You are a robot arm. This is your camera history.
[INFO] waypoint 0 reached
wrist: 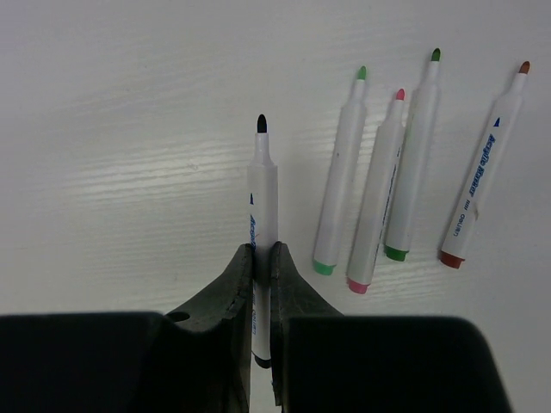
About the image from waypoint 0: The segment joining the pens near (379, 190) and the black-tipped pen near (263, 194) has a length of 78 mm.
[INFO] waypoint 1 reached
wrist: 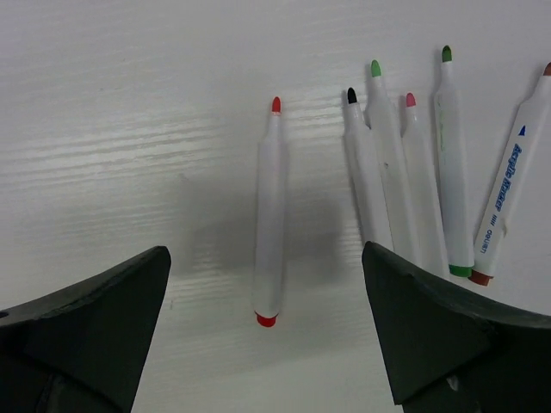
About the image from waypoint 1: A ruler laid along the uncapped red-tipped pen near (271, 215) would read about 117 mm.
